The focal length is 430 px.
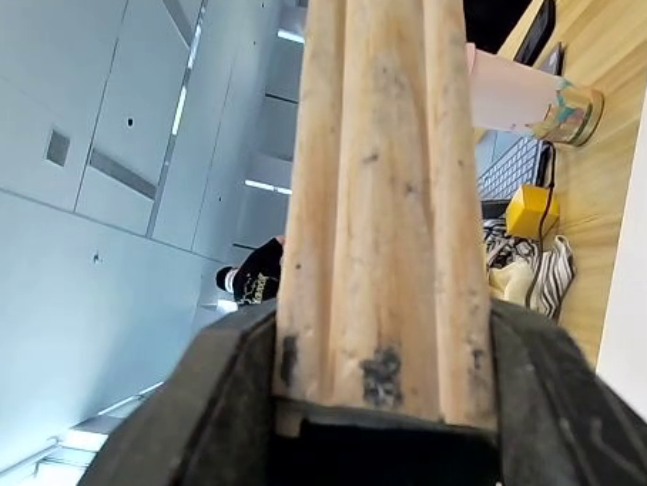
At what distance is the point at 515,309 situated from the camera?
7.4 cm

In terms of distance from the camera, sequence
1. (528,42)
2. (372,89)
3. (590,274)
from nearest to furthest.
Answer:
(372,89)
(590,274)
(528,42)

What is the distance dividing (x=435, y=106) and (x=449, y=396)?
0.06m

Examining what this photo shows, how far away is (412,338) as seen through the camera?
7.7 cm

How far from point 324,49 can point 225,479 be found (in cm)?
9.3

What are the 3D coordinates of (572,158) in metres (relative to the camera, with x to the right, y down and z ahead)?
(0.306, -0.104, 0.507)

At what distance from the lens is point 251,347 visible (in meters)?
0.07

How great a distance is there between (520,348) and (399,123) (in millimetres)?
54

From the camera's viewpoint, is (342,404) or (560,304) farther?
(560,304)

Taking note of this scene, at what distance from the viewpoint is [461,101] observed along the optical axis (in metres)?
0.10

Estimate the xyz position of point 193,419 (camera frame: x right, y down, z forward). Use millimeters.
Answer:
(-17, 24, 59)

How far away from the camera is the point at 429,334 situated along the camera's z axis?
0.253 ft

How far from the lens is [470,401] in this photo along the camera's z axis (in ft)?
0.23

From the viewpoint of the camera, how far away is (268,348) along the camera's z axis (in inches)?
3.04

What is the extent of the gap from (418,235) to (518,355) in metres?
0.03

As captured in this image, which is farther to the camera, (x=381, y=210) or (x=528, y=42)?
(x=528, y=42)

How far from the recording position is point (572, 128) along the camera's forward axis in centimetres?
48.2

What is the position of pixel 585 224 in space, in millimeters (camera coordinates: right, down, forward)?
(287, -21, 449)

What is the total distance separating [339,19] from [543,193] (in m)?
0.51

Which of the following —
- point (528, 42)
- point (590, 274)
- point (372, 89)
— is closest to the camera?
point (372, 89)

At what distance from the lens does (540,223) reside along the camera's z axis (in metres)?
0.51

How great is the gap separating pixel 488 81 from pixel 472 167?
452 millimetres
